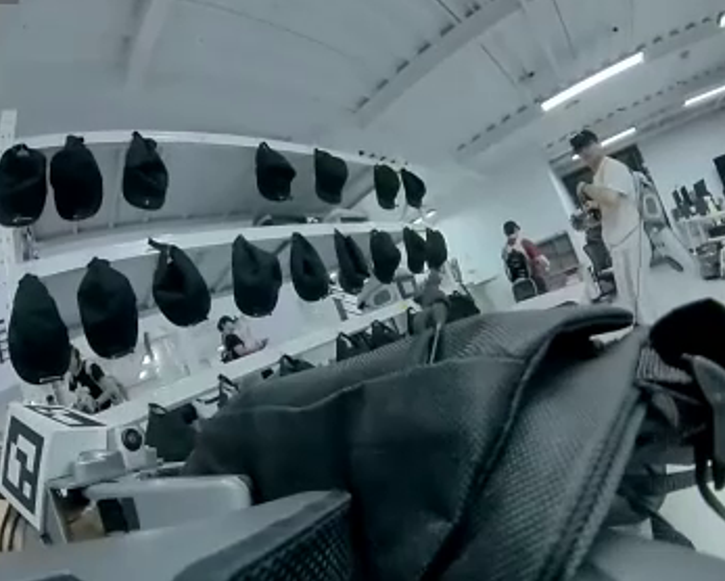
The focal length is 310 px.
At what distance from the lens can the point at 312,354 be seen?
1126 millimetres

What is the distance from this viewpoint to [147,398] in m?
0.717

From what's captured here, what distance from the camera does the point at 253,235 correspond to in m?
1.111

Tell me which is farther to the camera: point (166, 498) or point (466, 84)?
point (466, 84)

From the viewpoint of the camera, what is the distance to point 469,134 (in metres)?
3.958

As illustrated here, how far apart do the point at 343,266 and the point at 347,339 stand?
0.319 m

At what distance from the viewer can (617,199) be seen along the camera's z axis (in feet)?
5.374

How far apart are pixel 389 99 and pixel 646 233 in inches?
90.71

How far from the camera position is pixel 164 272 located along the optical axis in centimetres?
83.6

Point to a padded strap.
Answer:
[512, 471]

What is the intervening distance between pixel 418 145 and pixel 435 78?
108.0 cm

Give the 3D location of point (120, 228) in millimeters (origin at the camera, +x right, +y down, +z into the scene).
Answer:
(-1129, -314, 1321)

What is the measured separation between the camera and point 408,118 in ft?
10.653

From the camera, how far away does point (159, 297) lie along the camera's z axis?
2.648 feet

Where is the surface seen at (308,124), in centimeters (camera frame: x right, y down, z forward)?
(-51.3, -151.8, 278.8)

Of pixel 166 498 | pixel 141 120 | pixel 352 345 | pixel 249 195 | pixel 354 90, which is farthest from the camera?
pixel 354 90

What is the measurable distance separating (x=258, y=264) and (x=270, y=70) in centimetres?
189.8

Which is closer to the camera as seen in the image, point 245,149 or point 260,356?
point 260,356
